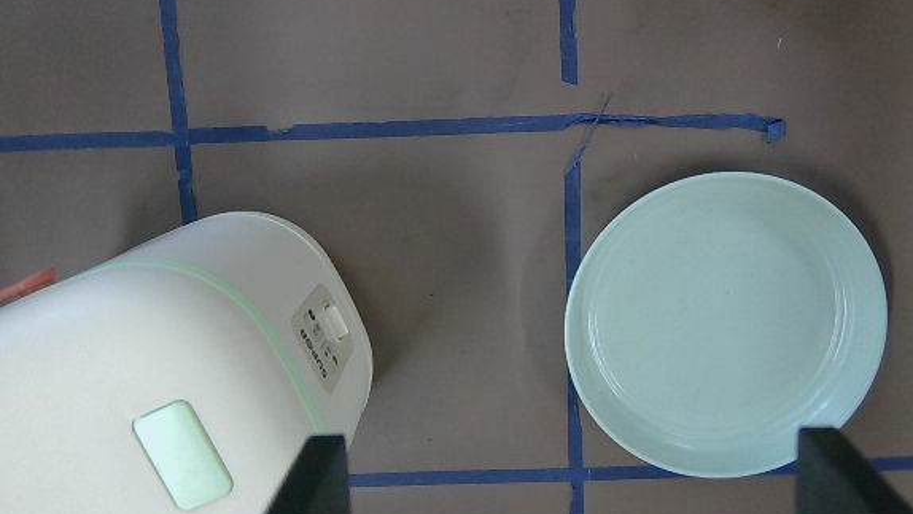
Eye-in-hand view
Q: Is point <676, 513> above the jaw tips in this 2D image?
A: no
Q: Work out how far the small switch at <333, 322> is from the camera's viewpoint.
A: ~39.4 centimeters
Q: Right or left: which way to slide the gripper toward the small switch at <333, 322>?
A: left
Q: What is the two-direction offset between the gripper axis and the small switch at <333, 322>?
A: 10.8 centimeters left, then 4.4 centimeters down
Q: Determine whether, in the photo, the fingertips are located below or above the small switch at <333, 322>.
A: below
